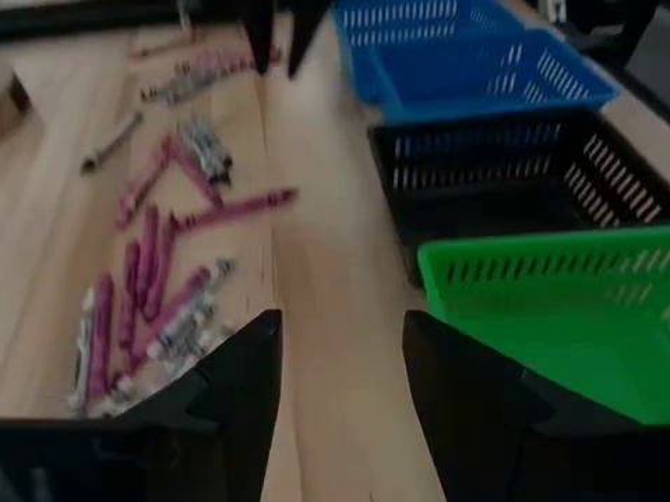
> Where would the blue tray seen at [468, 75] land, top or bottom, once the image is given a quarter-turn counterclockwise?
top
> Between the grey crayon seen at [97, 158] and the image centre, which has the larger pixel x-coordinate, the centre or the object?
the centre
> Were the photo reflected across its vertical midline, where would the blue tray seen at [468, 75] end up, right or left?
left
